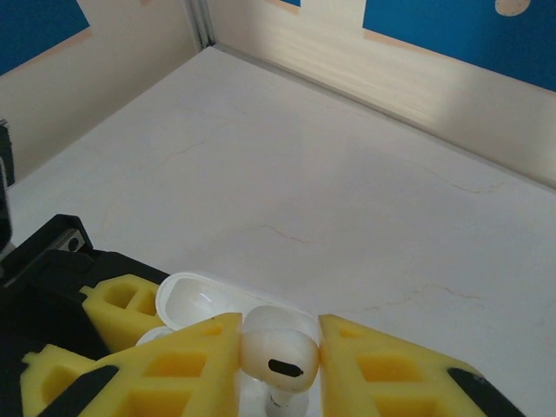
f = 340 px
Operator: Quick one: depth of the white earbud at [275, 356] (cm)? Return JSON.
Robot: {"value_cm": 8.1}
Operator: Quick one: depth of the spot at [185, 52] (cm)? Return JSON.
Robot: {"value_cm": 80.2}
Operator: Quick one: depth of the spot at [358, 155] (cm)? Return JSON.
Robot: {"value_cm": 56.9}
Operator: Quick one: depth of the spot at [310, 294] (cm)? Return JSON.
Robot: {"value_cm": 44.4}
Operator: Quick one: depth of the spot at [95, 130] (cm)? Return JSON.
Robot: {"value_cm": 64.3}
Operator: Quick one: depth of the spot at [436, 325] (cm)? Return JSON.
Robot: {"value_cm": 41.3}
